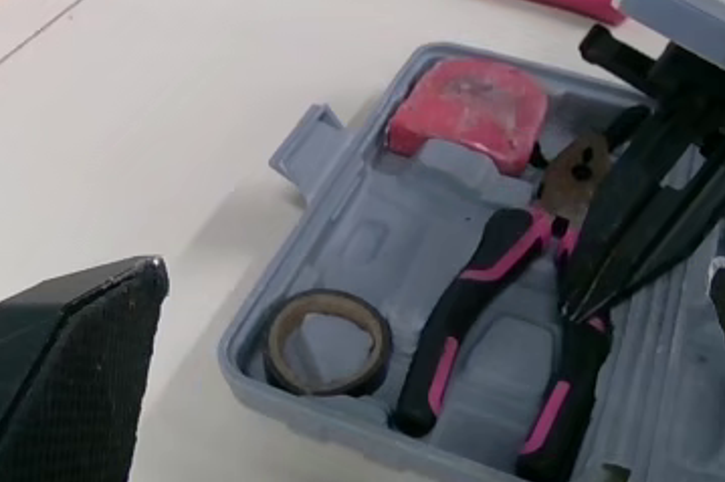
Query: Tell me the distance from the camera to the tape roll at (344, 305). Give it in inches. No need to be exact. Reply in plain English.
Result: The camera is separated from the tape roll at (344, 305) by 11 inches.
